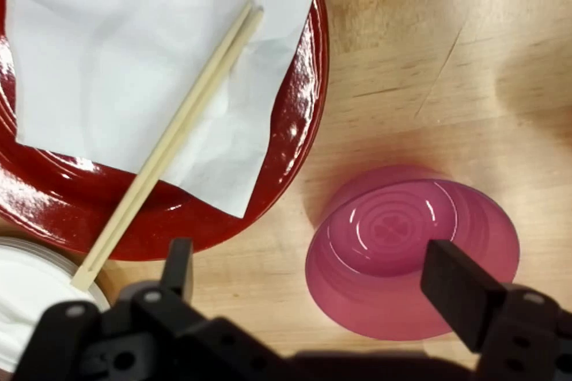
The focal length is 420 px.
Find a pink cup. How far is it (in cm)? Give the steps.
Location: (398, 208)
Endpoints: (379, 338), (446, 179)
Size in pixels = √((446 − 379)² + (338 − 179)²) = 173 px
Actual size ≈ 11.1 cm
Depth = focal length × actual size ÷ size in pixels = 420 × 11.1 ÷ 173 = 26.9 cm
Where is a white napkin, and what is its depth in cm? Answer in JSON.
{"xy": [112, 55], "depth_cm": 24.7}
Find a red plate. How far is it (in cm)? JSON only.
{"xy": [55, 193], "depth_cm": 29.4}
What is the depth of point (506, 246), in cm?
23.9
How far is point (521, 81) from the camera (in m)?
0.235
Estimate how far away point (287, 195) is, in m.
0.287
